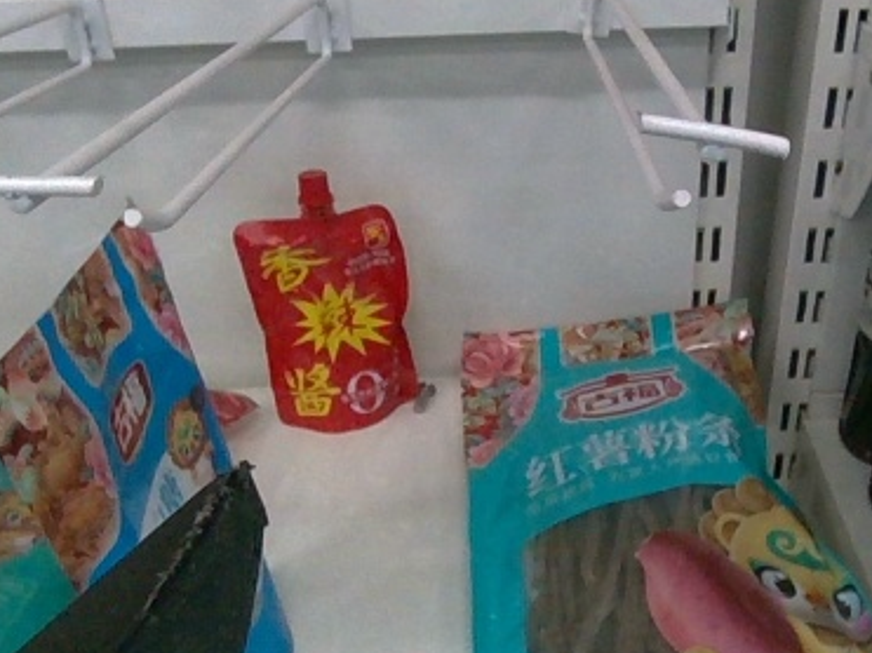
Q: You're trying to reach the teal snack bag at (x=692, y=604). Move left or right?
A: Right.
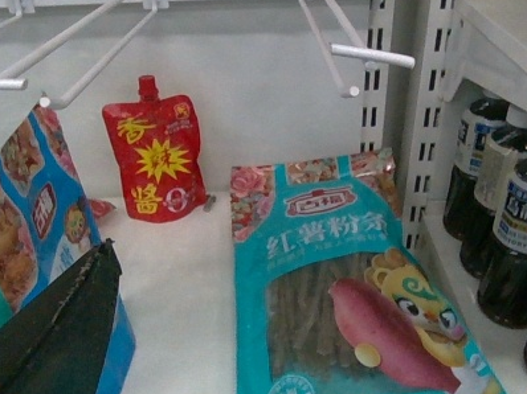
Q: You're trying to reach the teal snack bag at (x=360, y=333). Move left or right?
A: Right.
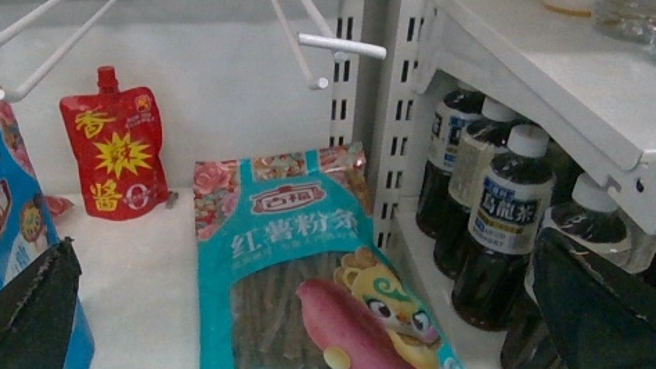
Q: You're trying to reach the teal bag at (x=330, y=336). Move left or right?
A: Right.
